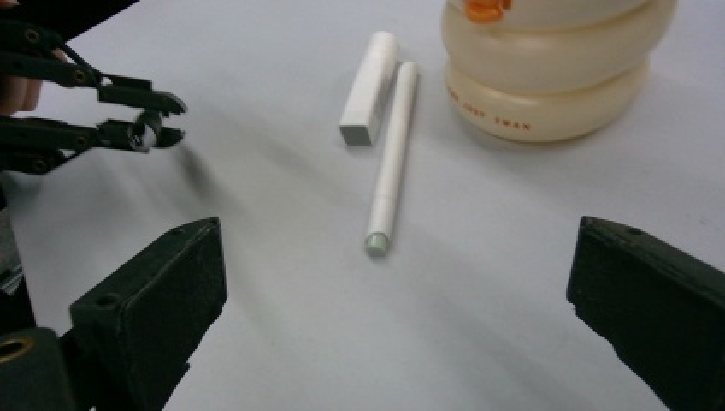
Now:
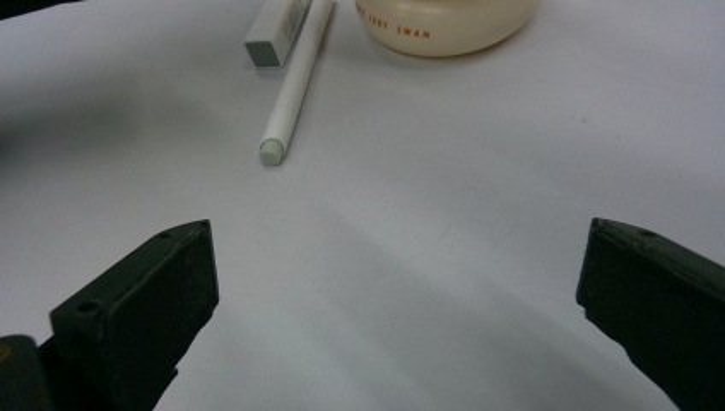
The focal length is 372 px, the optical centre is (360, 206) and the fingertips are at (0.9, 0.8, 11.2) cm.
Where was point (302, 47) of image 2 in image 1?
[393, 127]
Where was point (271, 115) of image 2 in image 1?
[373, 206]
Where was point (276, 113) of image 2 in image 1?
[378, 205]
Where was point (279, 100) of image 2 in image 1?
[379, 189]
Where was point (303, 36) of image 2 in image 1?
[394, 116]
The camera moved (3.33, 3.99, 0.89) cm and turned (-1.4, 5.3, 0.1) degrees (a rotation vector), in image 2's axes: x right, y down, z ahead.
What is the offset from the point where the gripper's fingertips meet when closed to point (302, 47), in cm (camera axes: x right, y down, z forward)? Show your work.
In image 1: (393, 127)
Lens distortion: small
Corrected for the turn = (393, 127) rotated by (1.4, -5.3, -0.1) degrees = (358, 118)
Shift in y = 118 − 47 = 71 px
Pixels from centre = 118 − 206 = -88 px
Depth = (focal length × move down − pixels from centre × move ahead) / shift = (372 × 3.99 − (-88) × 0.89) / 71 = (1484.28 − (-78.32)) / 71 = 1562.6 / 71 = 22.0 cm
Right of the camera = (x − centre x) × depth / focal length = (302 − 360) × 22.0 / 372 = -3.4 cm
Down from the camera = (y − centre y) × depth / focal length = (47 − 206) × 22.0 / 372 = -9.4 cm
Offset = (right, down, depth) − fingertips = (-3.4, -9.4, 22.0) − (0.9, 0.8, 11.2) = (-4.3, -10.2, 10.8) cm
Would closing now pinch that exact spot? no
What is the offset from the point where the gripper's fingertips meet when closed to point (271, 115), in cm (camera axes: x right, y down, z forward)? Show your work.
In image 1: (373, 206)
Lens distortion: small
Corrected for the turn = (373, 206) rotated by (1.4, -5.3, -0.1) degrees = (339, 197)
Shift in y = 197 − 115 = 82 px
Pixels from centre = 197 − 206 = -9 px
Depth = (focal length × move down − pixels from centre × move ahead) / shift = (372 × 3.99 − (-9) × 0.89) / 82 = (1484.28 − (-8.01)) / 82 = 1492.29 / 82 = 18.2 cm
Right of the camera = (x − centre x) × depth / focal length = (271 − 360) × 18.2 / 372 = -4.4 cm
Down from the camera = (y − centre y) × depth / focal length = (115 − 206) × 18.2 / 372 = -4.5 cm
Offset = (right, down, depth) − fingertips = (-4.4, -4.5, 18.2) − (0.9, 0.8, 11.2) = (-5.3, -5.3, 7.0) cm
Would closing now pinch that exact spot? no
